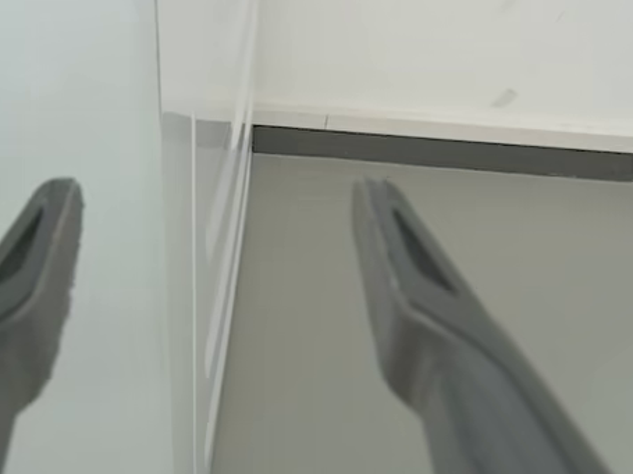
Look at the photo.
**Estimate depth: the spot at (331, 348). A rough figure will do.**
68 centimeters or so.

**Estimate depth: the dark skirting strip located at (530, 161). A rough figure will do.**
89 centimeters or so.

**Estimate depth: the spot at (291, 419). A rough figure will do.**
61 centimeters or so.

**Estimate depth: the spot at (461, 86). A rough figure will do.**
84 centimeters or so.

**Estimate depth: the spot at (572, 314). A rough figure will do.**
74 centimeters or so.

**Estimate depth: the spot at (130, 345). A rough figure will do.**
25 centimeters or so.

